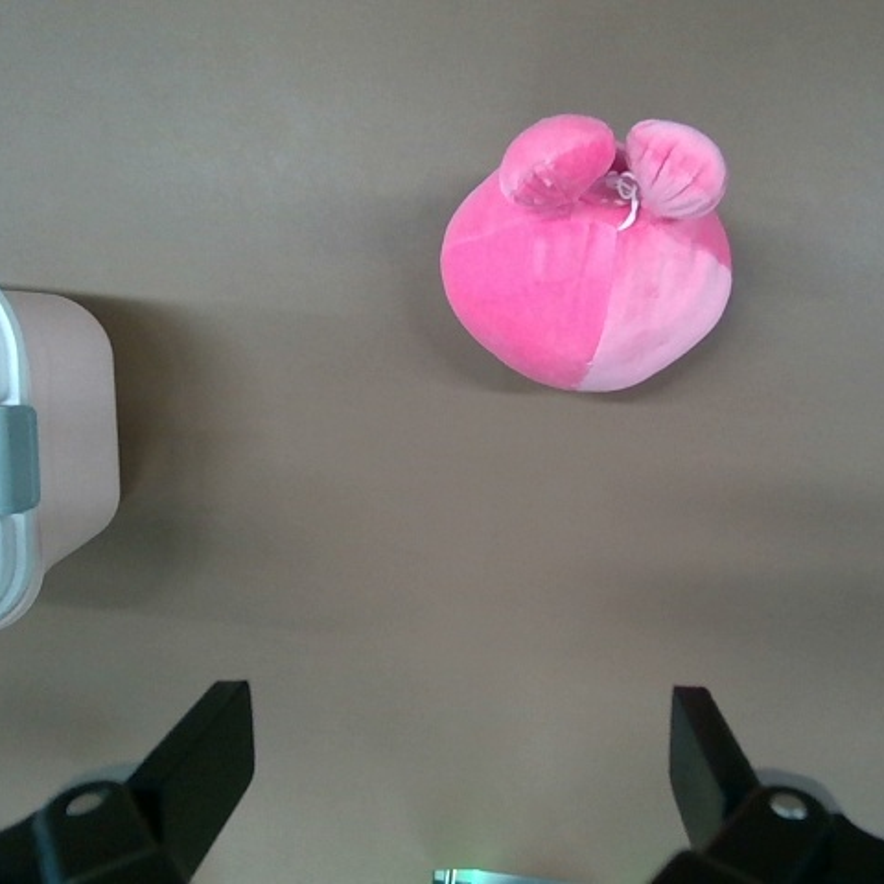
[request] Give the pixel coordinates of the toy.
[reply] (590, 256)
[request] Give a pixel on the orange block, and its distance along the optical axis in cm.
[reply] No orange block in view, so I can't say.
